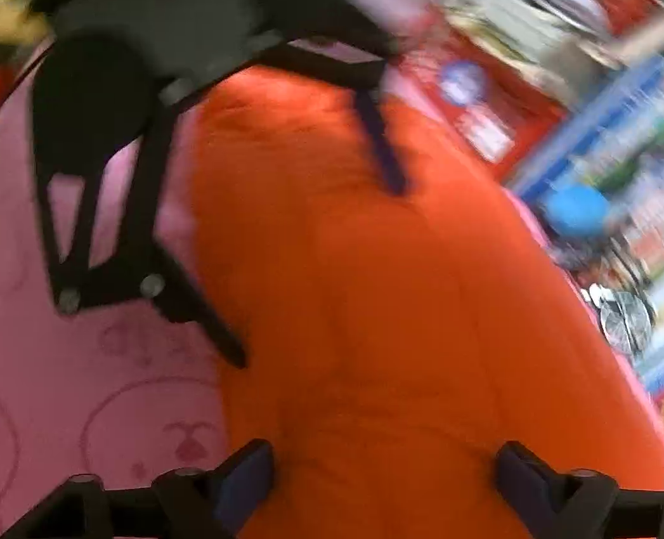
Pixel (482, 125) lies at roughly 25 in from the camera.
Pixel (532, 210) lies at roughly 23 in from the camera.
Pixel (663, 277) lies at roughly 18 in from the camera.
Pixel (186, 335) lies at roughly 8 in from the camera.
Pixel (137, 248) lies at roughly 5 in from the camera.
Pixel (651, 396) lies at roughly 17 in from the camera.
